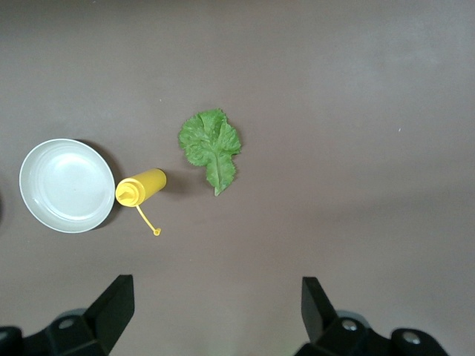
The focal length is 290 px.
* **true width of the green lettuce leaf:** 11.2 centimetres
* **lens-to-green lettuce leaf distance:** 57.8 centimetres
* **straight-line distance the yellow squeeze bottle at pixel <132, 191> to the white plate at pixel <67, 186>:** 25.4 centimetres
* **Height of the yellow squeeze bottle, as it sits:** 14.8 centimetres
